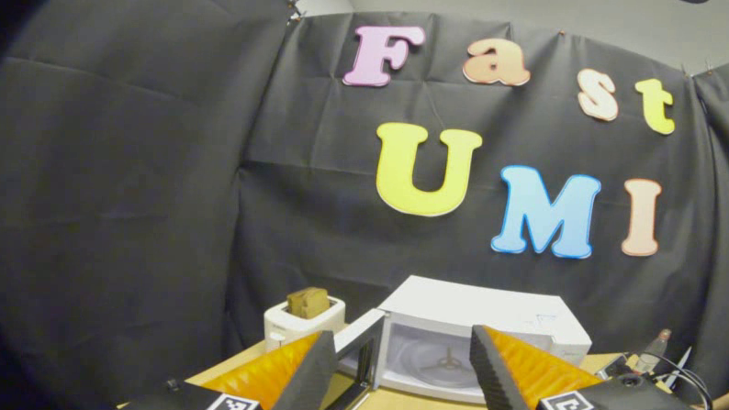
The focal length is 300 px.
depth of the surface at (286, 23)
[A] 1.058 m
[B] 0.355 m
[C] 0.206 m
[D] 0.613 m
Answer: A
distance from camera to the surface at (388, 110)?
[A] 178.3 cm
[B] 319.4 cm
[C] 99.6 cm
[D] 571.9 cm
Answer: C
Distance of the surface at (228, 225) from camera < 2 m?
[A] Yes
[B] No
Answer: A
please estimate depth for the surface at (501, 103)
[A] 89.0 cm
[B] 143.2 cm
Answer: A
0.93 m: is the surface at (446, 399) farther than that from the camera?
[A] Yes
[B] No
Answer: B
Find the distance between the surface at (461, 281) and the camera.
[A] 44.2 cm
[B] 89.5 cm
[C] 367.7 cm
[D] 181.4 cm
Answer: B
